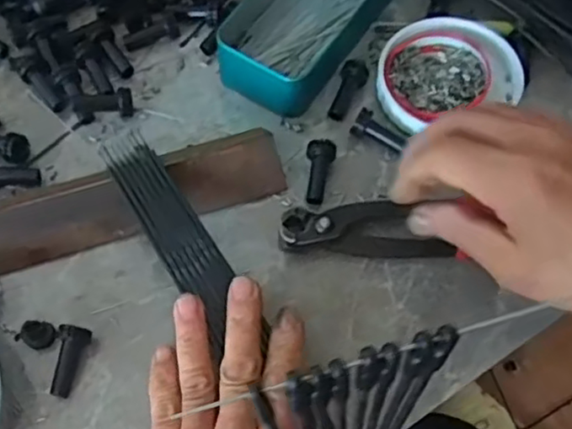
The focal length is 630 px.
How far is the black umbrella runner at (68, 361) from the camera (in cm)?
33.6
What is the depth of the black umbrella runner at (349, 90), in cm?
39.5
